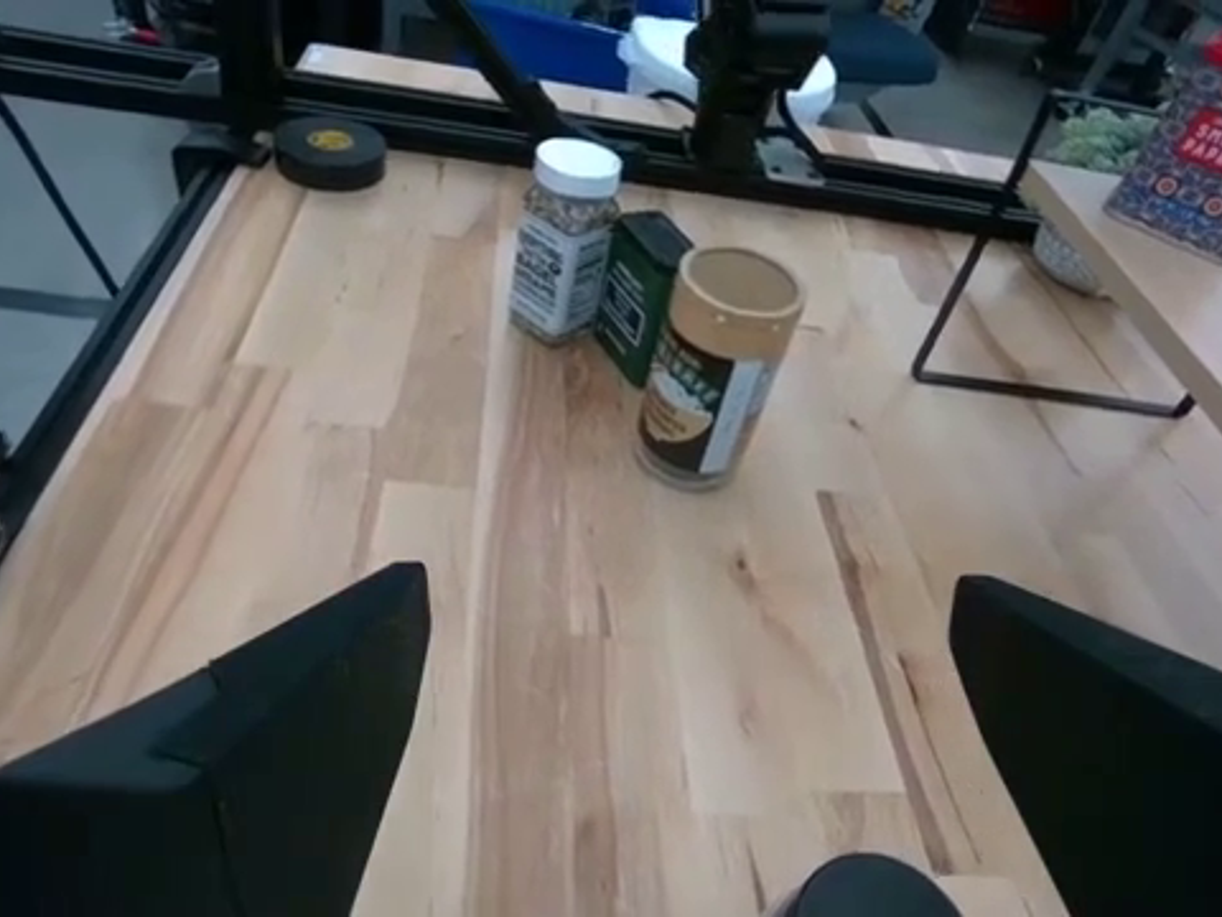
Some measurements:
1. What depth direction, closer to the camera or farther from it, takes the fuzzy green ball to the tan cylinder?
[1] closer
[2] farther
[1]
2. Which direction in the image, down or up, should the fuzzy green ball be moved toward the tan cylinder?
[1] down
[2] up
[1]
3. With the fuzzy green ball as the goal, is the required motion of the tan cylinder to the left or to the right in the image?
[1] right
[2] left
[1]
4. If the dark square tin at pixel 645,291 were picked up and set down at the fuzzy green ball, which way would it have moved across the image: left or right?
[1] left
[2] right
[2]
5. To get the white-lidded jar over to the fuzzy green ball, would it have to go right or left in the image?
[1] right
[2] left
[1]
